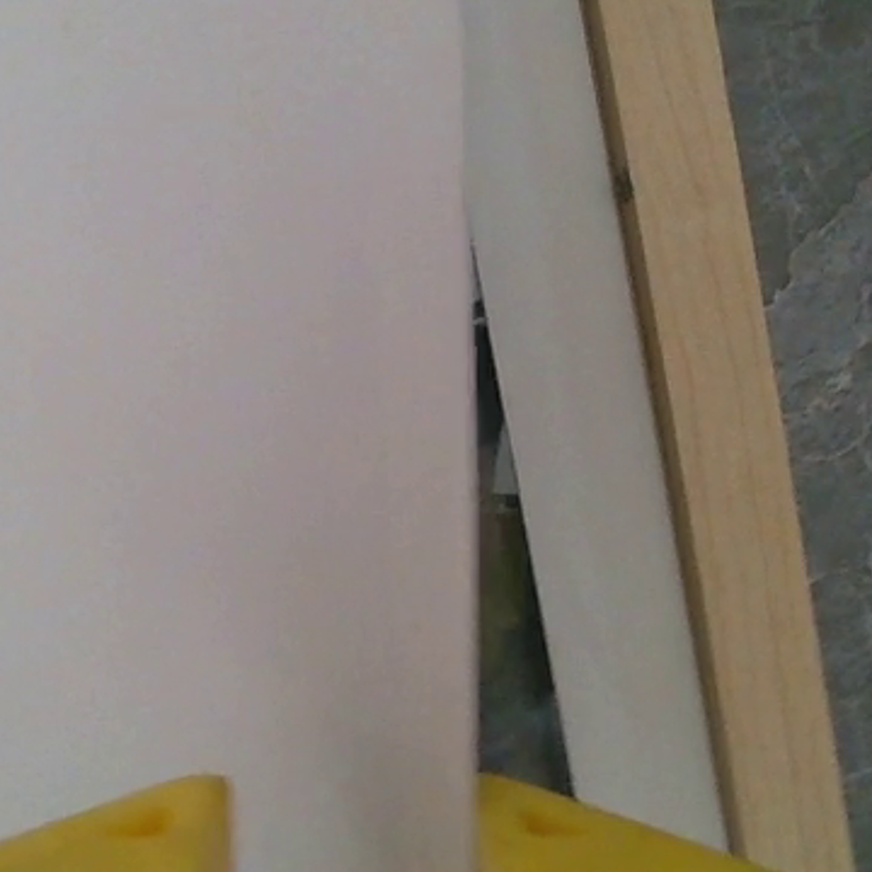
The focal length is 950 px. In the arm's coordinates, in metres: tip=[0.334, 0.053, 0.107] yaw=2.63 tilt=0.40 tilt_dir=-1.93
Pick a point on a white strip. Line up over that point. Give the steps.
White strip: pixel (536, 175)
Going straight down, the gripper lands at: (375, 622)
Gap right in the image ≈ 0.030 m
Gap up in the image ≈ 0.084 m
Image right, in the arm's axes = (cos(yaw), sin(yaw)) = (cos(2.63), sin(2.63)) = (-0.872, 0.490)
Image up, in the arm's axes = (-sin(yaw), cos(yaw)) = (-0.490, -0.872)
Move = gap right × image right + gap up × image up = 0.030 × (-0.872, 0.490) + 0.084 × (-0.490, -0.872) = (-0.067, -0.059) m
New position = tip + move = (0.334, 0.053) + (-0.067, -0.059) = (0.267, -0.006) m
Distance to move = √((-0.067)² + (-0.059)²) = 0.089 m
Lined up to begin with (within 0.02 m)? 0.089 ≥ 0.02, so no
